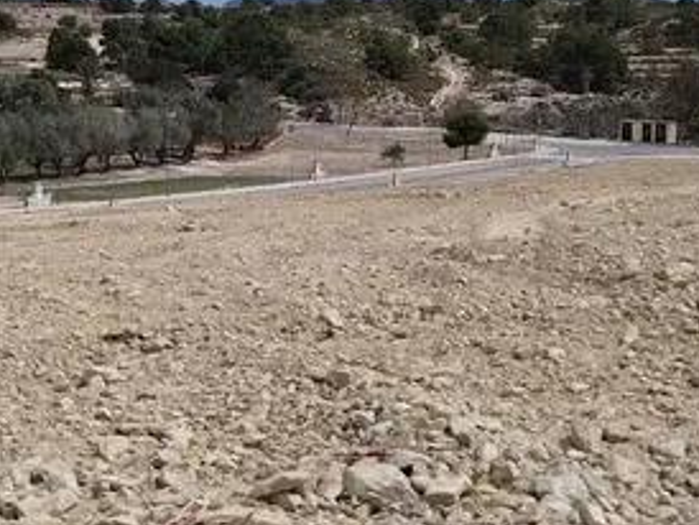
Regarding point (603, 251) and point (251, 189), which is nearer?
point (603, 251)

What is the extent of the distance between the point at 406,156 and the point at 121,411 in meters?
43.6

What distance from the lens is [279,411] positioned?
879 centimetres

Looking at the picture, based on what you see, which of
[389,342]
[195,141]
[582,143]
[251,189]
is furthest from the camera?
[195,141]

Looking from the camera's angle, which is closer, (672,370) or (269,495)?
(269,495)

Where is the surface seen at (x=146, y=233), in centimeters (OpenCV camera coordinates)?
(-223, -32, 1705)

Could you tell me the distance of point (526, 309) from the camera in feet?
37.2

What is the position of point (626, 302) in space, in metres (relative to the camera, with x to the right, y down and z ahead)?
(2.01, 0.28, 11.57)

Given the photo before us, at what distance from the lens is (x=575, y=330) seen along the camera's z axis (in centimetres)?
1083

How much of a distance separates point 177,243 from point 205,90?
5870 cm

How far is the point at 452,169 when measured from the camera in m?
40.2

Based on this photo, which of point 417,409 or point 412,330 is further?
point 412,330

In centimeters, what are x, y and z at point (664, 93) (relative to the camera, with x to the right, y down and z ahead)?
(1320, -715, 6631)

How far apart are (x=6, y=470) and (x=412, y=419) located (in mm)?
2162

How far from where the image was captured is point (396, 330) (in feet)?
35.2

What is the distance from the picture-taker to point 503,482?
773 centimetres

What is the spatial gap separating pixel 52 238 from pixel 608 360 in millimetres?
8793

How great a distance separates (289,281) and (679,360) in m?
3.32

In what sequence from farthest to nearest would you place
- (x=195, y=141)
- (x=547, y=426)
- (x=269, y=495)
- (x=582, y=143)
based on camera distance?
(x=195, y=141), (x=582, y=143), (x=547, y=426), (x=269, y=495)

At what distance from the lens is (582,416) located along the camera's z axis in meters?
9.02

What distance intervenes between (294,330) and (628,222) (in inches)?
219

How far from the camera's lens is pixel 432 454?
26.1 feet

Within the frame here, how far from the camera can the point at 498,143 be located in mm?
50646
